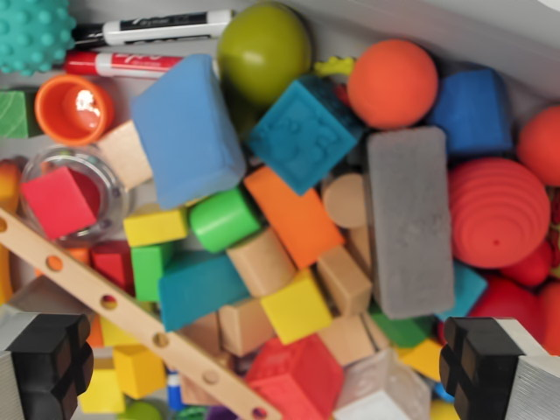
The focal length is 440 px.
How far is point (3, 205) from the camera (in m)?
0.348
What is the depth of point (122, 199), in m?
0.364
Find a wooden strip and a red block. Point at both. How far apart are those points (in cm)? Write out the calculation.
Wooden strip: pixel (74, 277), depth ≈ 34.4 cm
Red block: pixel (63, 197), depth ≈ 33.4 cm
Difference across the image ≈ 6.2 cm
Depth difference = 34.4 − 33.4 = 1.0 cm
Straight-line distance = √(difference across the image² + depth difference²) = √(6.2² + 1.0²) = 6.3 cm
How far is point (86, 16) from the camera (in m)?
0.334
